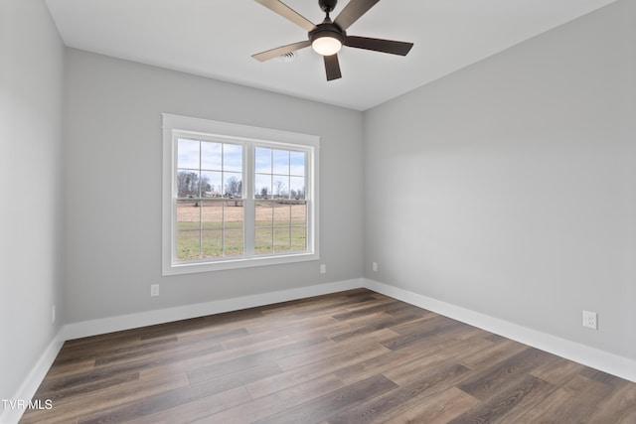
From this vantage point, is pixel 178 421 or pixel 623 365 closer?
pixel 178 421

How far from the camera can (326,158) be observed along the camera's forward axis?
4.52 metres

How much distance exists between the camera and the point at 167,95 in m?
3.38

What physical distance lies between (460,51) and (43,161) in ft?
12.6

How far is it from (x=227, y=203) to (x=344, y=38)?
2409mm

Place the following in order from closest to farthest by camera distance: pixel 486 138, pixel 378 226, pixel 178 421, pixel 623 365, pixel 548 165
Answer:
pixel 178 421 → pixel 623 365 → pixel 548 165 → pixel 486 138 → pixel 378 226

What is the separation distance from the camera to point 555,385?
7.14ft

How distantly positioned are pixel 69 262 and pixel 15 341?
129cm

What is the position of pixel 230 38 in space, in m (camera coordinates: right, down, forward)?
(-0.82, -1.62, 2.80)

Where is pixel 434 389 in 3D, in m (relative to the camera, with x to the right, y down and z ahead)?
(0.83, 1.26, 2.13)

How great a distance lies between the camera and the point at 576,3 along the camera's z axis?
2.33 m

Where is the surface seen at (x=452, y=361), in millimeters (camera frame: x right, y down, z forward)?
(1124, 1252, 2514)

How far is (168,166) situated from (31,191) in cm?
140

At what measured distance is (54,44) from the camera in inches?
101

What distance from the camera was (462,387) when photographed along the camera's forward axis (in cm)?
215

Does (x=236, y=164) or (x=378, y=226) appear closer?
(x=236, y=164)

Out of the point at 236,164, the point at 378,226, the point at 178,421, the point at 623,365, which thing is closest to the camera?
the point at 178,421

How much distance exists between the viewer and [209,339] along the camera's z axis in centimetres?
294

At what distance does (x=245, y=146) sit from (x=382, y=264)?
2591 millimetres

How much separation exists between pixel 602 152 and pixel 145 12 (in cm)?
384

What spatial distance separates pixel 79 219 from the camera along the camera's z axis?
298cm

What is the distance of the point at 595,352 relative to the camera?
2410 millimetres

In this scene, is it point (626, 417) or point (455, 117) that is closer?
point (626, 417)
